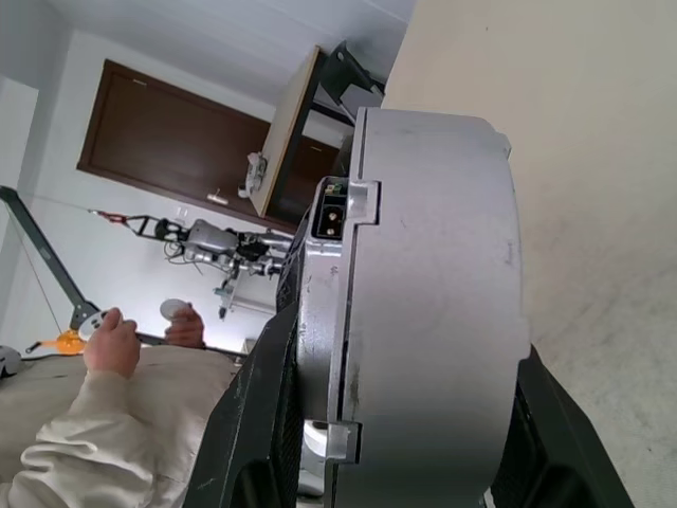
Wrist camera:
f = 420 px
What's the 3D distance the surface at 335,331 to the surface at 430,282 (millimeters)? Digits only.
17
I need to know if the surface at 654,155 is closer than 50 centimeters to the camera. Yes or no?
yes
